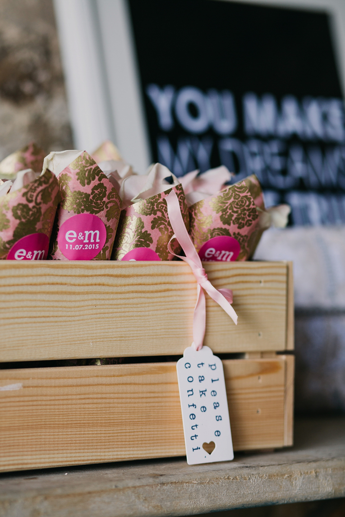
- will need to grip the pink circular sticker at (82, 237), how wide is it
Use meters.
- 0.037 m
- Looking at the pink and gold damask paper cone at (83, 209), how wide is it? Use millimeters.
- 46 mm
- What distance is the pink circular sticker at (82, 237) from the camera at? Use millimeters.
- 459 mm
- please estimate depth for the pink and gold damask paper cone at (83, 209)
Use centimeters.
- 45.6 cm
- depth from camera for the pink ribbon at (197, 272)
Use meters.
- 0.478 m
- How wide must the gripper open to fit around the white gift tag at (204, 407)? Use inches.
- 1.3 in
